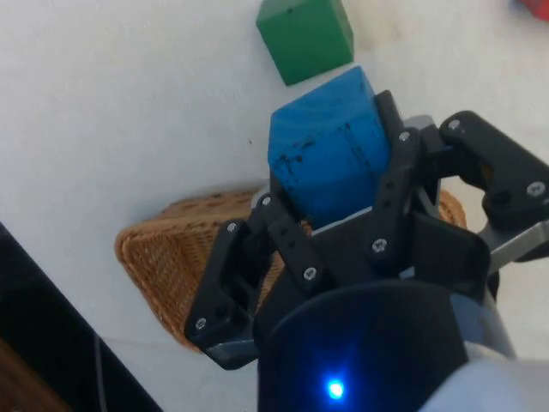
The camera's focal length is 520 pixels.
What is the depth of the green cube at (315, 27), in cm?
36.9
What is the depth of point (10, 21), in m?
0.408
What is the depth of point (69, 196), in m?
0.518
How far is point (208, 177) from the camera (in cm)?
48.4
